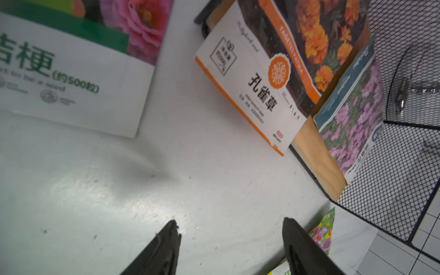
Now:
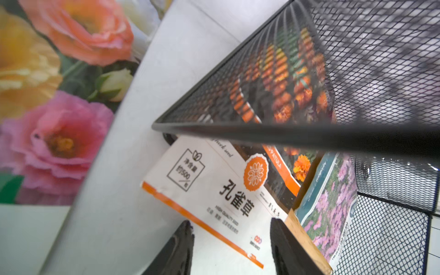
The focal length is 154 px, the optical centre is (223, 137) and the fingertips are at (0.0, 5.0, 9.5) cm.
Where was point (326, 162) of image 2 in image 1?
[350, 75]
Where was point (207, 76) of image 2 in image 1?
out of view
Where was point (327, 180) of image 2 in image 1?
[350, 93]
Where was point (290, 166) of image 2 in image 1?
[312, 74]
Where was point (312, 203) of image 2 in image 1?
[331, 113]
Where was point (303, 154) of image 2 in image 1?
[326, 65]
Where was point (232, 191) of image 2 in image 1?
[258, 84]
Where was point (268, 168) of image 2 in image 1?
[290, 70]
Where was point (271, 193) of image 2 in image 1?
[293, 96]
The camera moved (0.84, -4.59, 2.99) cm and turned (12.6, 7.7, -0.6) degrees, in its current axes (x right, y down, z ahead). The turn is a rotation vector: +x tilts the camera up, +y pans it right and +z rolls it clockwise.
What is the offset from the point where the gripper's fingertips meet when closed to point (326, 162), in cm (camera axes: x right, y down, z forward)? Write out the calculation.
Match in image 1: (350, 75)
Lens distortion: small, but non-square pixels can throw off triangulation
Estimated depth ≈ 17.5 cm
Right of the camera ≈ 11.6 cm
Down from the camera ≈ 2.7 cm
Offset = (right, down, depth) - fingertips = (11.6, 2.7, 17.5) - (0.0, 5.0, 9.5) = (11.6, -2.3, 8.0) cm
If I closed now, would that point be between the fingertips? no
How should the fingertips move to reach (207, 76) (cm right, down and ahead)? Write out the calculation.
Match in image 1: out of view, so can't triangulate
Estimated depth ≈ 9.2 cm
Right of the camera ≈ -0.9 cm
Down from the camera ≈ -3.4 cm
Offset = (right, down, depth) - fingertips = (-0.9, -3.4, 9.2) - (0.0, 5.0, 9.5) = (-0.9, -8.4, -0.3) cm
If I closed now, would that point be between the fingertips? no
